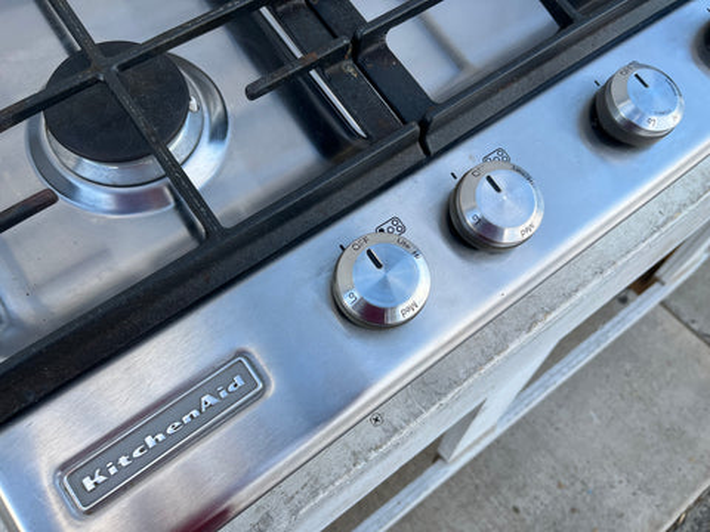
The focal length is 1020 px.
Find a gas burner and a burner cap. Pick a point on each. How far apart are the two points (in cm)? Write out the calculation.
Gas burner: at (116, 142), depth ≈ 50.5 cm
Burner cap: at (107, 116), depth ≈ 51.2 cm
Difference in the image plane ≈ 1.5 cm
Depth difference = 51.2 - 50.5 = 0.7 cm
Total distance = √(difference in the image plane² + depth difference²) = √(1.5² + 0.7²) = 1.7 cm
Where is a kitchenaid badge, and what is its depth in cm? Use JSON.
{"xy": [161, 433], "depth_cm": 47.3}
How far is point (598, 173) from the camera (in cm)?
54.2
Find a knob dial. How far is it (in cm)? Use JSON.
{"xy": [380, 281], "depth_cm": 49.1}
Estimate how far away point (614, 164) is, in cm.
54.7
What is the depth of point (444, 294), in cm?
51.2
